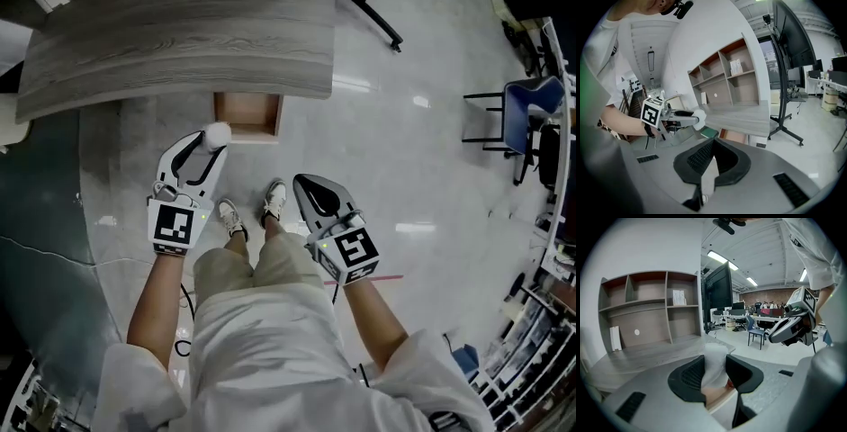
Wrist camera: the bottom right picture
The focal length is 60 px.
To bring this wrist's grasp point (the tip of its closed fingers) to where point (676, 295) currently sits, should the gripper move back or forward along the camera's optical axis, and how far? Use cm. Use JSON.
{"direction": "forward", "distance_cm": 31.8}

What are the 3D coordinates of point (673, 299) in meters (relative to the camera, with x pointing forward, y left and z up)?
(0.414, 0.304, 0.195)

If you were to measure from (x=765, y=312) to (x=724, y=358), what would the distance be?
2163 millimetres

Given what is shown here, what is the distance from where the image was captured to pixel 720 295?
91.2 cm

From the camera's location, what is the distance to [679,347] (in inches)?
14.33

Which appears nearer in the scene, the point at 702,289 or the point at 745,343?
the point at 702,289

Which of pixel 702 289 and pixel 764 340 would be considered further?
pixel 764 340

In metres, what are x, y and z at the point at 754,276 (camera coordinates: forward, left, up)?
(2.566, -2.167, 2.630)

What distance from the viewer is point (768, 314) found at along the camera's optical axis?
1.499m

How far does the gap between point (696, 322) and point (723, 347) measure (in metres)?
0.520

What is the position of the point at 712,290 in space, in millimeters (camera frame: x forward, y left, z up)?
(1026, 21, 595)

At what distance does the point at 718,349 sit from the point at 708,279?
133.6 centimetres

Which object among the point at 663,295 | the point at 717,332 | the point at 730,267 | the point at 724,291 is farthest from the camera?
the point at 717,332

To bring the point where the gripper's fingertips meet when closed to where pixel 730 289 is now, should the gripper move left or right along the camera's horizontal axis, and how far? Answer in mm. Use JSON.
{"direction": "right", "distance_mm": 214}

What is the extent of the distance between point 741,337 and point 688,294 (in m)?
2.172

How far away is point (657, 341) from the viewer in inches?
17.13

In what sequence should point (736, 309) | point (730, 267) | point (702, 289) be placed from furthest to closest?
point (736, 309)
point (730, 267)
point (702, 289)

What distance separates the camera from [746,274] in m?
2.624

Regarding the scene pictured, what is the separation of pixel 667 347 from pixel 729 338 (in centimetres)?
204.6

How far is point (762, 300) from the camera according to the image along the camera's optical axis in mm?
3802

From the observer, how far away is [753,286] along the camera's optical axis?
149.92 inches

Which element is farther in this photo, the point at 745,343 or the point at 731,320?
the point at 731,320

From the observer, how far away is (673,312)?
0.504 meters

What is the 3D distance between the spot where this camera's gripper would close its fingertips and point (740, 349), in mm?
1625

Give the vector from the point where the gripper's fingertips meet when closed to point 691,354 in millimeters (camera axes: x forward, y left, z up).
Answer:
(192, 128, -104)

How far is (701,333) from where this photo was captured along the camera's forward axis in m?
0.563

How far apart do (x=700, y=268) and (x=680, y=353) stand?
2.809 feet
